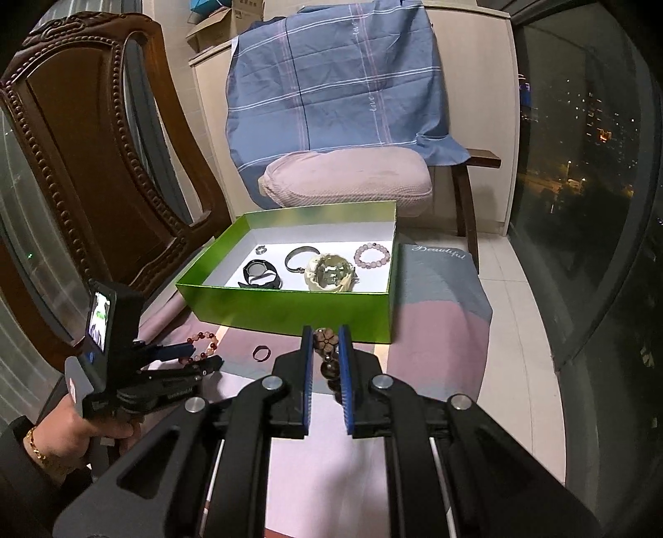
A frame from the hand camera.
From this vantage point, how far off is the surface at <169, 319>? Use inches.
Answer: Around 12.4 inches
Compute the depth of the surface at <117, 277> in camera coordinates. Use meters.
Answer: Around 0.262 meters
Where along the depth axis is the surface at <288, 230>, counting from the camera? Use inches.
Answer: Around 17.4 inches
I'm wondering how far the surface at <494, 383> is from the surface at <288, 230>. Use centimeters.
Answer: Around 67.5 centimeters
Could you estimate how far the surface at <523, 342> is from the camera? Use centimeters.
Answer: Around 62.1 centimeters
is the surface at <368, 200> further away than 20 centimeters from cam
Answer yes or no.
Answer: Yes
